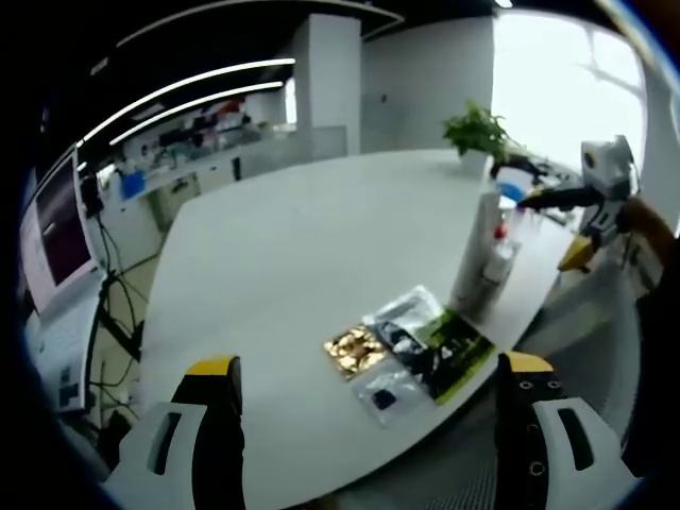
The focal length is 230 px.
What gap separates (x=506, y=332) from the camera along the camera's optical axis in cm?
27.5

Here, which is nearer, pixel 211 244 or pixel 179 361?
pixel 179 361

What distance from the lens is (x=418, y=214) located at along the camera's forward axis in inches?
22.81

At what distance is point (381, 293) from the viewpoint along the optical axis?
353 millimetres

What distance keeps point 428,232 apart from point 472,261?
0.857 feet

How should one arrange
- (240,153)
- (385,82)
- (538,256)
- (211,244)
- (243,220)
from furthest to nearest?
(385,82), (240,153), (243,220), (211,244), (538,256)

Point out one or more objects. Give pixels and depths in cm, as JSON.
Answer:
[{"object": "white table", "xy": [287, 245], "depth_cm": 46.9}, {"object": "white tube", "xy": [475, 255], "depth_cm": 24.2}, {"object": "potted plant", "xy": [475, 133], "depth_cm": 81.6}]

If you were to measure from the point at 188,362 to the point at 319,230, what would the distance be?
39.3 centimetres

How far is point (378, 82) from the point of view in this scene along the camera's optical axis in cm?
244.7

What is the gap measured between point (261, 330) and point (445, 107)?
278.6cm

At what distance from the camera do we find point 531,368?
74 millimetres

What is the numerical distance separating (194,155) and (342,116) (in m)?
2.370

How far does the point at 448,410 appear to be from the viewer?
199 mm

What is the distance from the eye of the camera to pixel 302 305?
335 millimetres

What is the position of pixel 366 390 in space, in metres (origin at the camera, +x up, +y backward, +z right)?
(-0.147, -0.228, 0.006)

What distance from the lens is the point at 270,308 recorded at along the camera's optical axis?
0.329 meters

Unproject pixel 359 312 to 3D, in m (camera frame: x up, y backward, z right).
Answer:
(-0.074, -0.322, -0.002)

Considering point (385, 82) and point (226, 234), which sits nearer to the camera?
point (226, 234)
